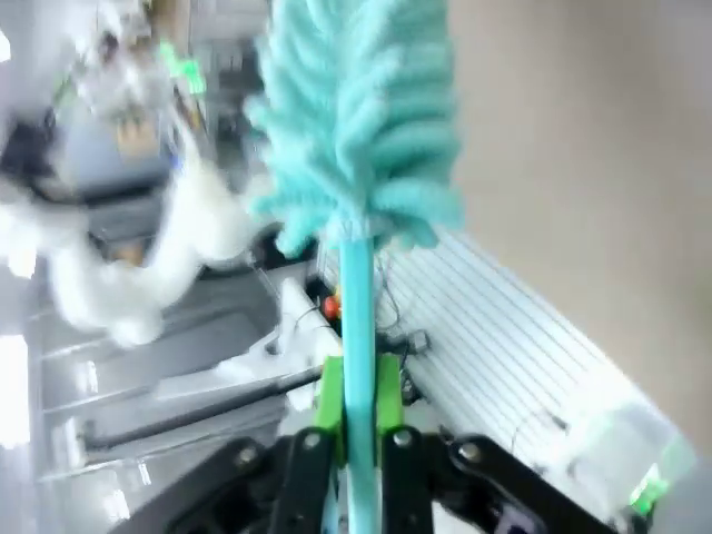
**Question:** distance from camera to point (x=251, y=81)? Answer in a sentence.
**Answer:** Point (x=251, y=81) sits 211.5 cm from the camera.

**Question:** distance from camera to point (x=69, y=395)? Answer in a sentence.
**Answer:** Point (x=69, y=395) sits 269.7 cm from the camera.

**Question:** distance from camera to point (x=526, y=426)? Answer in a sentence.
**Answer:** Point (x=526, y=426) sits 65.6 cm from the camera.

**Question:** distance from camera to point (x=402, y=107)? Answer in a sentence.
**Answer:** Point (x=402, y=107) sits 11.6 cm from the camera.

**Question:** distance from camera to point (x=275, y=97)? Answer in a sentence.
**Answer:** Point (x=275, y=97) sits 12.3 cm from the camera.

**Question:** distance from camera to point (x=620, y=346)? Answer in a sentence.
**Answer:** Point (x=620, y=346) sits 35.2 cm from the camera.

